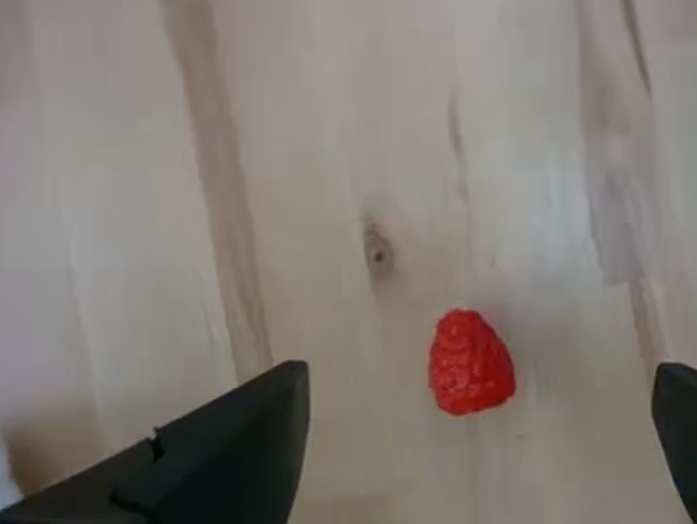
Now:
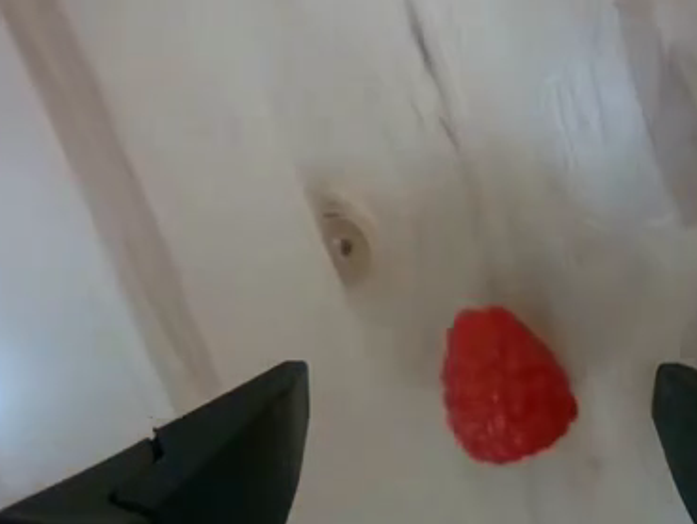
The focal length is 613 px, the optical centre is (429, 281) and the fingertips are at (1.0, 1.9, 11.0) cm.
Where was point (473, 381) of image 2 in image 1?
[449, 357]
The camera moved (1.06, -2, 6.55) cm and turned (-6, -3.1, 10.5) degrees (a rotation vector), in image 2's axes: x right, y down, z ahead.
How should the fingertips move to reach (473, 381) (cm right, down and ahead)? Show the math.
Match in image 1: (449, 357)
Lens distortion: small
With the camera's turn undone = (449, 357) rotated by (6, 3.1, -10.5) degrees = (490, 285)
Disparity in y = 285 - 381 = -96 px
Pixels from centre = 285 - 281 = 4 px
Depth = (focal length × move down - pixels from centre × move ahead) / disparity = (613 × (-2) - 4 × 6.55) / (-96) = (-1226 - 26.2) / (-96) = -1252.2 / (-96) = 13.0 cm
Right of the camera = (x - centre x) × depth / focal length = (473 - 429) × 13.0 / 613 = 0.9 cm
Down from the camera = (y - centre y) × depth / focal length = (381 - 281) × 13.0 / 613 = 2.1 cm
From the fingertips = (right, down, depth) - fingertips = (0.9, 2.1, 13.0) - (1.0, 1.9, 11.0) = (-0.1, 0.2, 2.0) cm
Between the fingers? no
